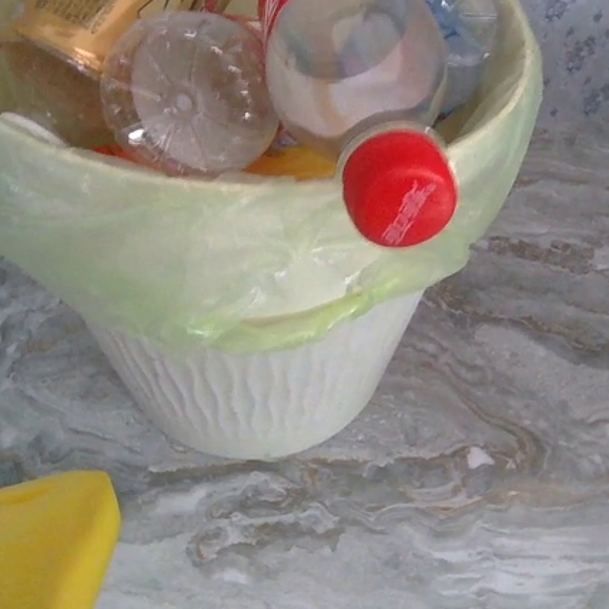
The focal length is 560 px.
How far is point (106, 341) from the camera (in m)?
0.303
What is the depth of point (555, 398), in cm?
49.5
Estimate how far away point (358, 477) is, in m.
0.426
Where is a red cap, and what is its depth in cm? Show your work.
Location: (397, 190)
Edge pixels: (379, 128), (417, 243)
Span in the image = √((417 - 379)² + (243 - 128)²) = 121 px
Real span ≈ 3.2 cm
Depth = focal length × real span / span in the image = 560 × 3.2 / 121 = 14.8 cm
